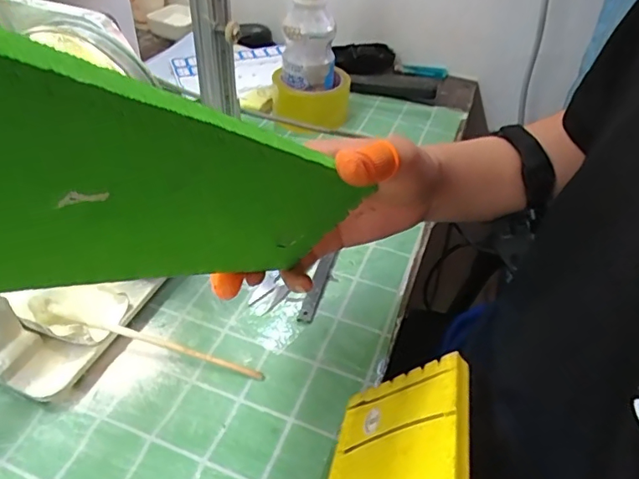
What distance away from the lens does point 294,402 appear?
0.36m

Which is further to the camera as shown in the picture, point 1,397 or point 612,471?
point 1,397

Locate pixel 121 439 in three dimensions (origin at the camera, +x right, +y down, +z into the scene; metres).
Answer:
(-0.127, 0.128, 0.326)

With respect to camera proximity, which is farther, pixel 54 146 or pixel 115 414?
pixel 115 414

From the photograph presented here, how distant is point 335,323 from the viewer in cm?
40.6

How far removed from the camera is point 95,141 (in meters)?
0.14

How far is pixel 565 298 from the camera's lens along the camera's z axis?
253mm

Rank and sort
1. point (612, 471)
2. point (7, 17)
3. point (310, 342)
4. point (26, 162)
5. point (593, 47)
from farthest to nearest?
point (593, 47)
point (310, 342)
point (7, 17)
point (612, 471)
point (26, 162)

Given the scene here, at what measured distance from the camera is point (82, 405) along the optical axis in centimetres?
34.2

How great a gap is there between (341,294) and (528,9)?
1.593 feet

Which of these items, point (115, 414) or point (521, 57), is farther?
point (521, 57)

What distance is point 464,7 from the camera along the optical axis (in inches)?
28.18

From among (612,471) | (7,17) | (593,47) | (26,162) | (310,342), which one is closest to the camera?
(26,162)

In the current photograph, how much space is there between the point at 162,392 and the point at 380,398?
6.14 inches

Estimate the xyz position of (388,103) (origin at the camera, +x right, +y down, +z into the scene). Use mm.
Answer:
(93, -184, 686)

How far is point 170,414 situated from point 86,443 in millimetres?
53

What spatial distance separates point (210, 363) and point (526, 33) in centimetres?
59.3

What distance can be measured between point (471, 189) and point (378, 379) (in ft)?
0.51

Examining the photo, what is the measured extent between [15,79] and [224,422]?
28.3cm

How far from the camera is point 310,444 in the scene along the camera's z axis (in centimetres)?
33.3

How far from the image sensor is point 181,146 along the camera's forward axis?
162mm

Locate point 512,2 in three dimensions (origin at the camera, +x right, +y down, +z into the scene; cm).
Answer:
(25.6, -31.6, 67.6)

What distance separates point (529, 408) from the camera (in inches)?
10.71
